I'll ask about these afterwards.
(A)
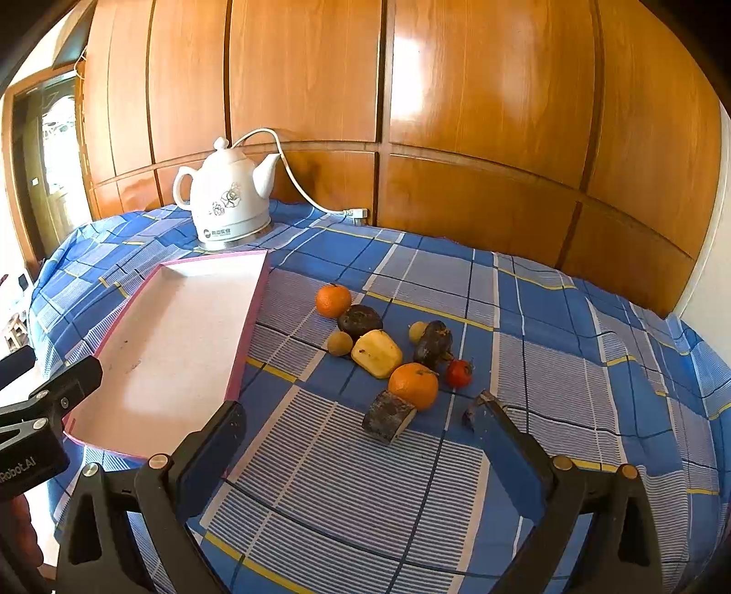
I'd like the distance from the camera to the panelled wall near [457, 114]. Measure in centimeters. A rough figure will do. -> 37
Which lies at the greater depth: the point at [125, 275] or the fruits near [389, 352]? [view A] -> point at [125, 275]
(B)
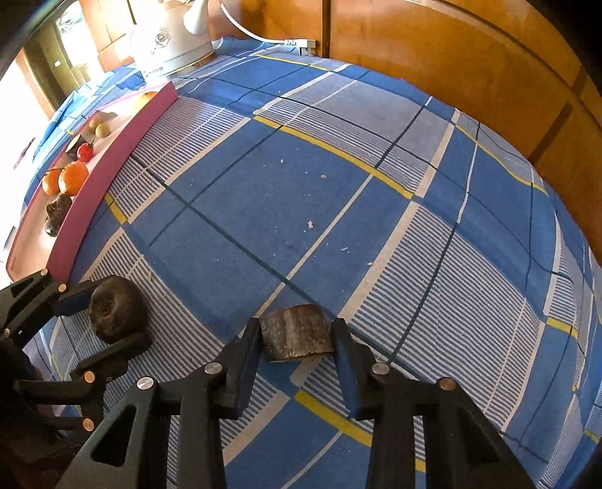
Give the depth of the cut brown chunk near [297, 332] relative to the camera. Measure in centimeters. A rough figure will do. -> 10
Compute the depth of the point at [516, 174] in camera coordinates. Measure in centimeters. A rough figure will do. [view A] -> 39
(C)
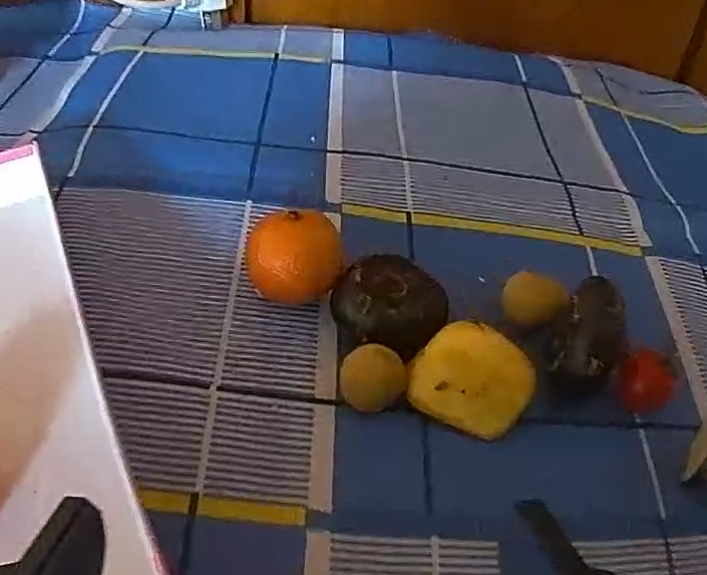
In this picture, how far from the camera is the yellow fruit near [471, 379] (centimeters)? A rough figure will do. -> 22
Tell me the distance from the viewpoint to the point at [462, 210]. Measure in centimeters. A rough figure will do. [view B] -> 15
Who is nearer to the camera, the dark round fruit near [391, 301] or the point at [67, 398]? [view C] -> point at [67, 398]
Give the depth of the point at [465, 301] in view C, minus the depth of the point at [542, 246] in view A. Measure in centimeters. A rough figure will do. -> -18
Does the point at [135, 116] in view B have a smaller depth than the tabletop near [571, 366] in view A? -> yes
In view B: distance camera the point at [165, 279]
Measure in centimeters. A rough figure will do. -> 14
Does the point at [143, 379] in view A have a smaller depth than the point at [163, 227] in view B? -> no
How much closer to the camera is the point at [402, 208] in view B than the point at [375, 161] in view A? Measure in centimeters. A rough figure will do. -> 32
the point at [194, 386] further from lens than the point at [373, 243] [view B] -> no
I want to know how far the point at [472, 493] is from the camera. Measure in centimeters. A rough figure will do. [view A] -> 17
